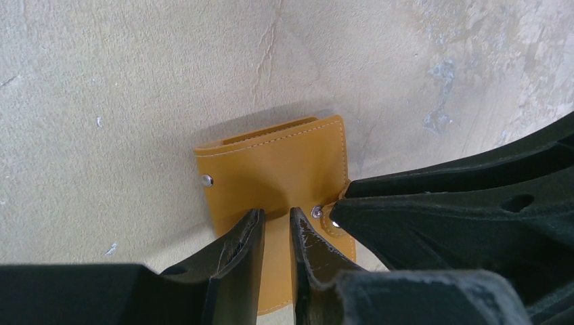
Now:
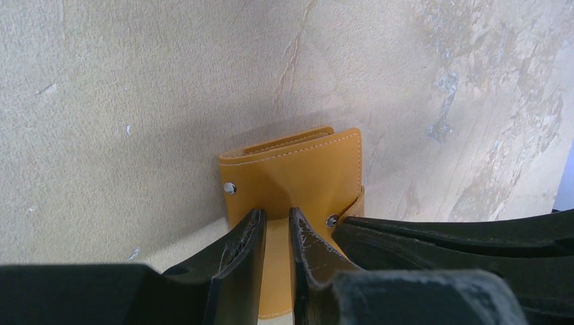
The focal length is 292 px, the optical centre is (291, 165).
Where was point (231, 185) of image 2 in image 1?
[208, 177]
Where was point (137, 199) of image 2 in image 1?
[112, 192]
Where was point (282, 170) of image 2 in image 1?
[260, 161]
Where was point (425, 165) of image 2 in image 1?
[424, 157]
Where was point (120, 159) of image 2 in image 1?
[92, 151]
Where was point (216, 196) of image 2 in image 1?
[195, 189]
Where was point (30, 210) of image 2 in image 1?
[0, 203]
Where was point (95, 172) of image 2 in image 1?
[66, 165]
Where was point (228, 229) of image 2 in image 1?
[211, 224]
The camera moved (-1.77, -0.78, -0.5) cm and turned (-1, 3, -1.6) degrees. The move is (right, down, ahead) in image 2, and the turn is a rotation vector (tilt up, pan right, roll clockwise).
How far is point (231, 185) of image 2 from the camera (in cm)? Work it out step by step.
Same point in image 1: (208, 177)
Lens distortion: small
Without the rotation = (208, 177) rotated by (1, -3, 1.6) degrees = (191, 169)
Parallax in x = 191 - 231 = -40 px
Pixels from centre = 191 - 291 = -100 px
Depth = (focal length × move right - pixels from centre × move ahead) / parallax = (292 × (-1.77) - (-100) × (-0.5)) / (-40) = (-516.84 - 50) / (-40) = -566.84 / (-40) = 14.2 cm
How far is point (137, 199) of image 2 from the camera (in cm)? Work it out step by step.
Same point in image 1: (112, 192)
Lens distortion: small
Without the rotation = (112, 192) rotated by (1, -3, 1.6) degrees = (90, 182)
Parallax in x = 90 - 137 = -47 px
Pixels from centre = 90 - 291 = -201 px
Depth = (focal length × move right - pixels from centre × move ahead) / parallax = (292 × (-1.77) - (-201) × (-0.5)) / (-47) = (-516.84 - 100.5) / (-47) = -617.34 / (-47) = 13.1 cm
